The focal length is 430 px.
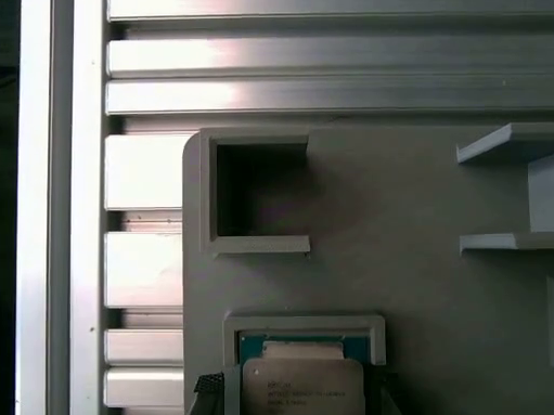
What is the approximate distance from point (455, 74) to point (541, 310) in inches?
3.93

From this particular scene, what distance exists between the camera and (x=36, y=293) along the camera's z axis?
173 millimetres

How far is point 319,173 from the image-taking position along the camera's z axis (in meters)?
0.169

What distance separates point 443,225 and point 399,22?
0.284 ft

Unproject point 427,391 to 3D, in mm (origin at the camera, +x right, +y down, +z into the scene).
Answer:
(58, 71, 162)

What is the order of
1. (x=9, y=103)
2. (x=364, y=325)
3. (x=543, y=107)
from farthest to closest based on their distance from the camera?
1. (x=9, y=103)
2. (x=543, y=107)
3. (x=364, y=325)

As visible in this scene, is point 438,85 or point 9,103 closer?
point 438,85

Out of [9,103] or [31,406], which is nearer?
[31,406]

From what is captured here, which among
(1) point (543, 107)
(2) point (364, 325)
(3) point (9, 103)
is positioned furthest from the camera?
(3) point (9, 103)

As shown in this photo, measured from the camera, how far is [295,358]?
150 millimetres

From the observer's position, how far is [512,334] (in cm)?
16.3

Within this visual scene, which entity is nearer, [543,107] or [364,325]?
[364,325]

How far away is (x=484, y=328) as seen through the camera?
0.163m

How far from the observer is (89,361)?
0.172 meters

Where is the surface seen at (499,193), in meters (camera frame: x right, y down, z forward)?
(0.086, -0.005, 0.167)

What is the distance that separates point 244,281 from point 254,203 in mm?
31

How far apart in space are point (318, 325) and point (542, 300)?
88 millimetres

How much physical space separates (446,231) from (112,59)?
0.153 metres

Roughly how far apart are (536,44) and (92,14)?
0.185 metres

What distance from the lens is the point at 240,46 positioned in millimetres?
181

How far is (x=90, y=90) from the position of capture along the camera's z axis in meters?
0.180

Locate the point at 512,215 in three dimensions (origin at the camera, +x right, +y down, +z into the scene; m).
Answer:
(0.091, 0.003, 0.166)

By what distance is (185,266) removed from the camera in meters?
0.167
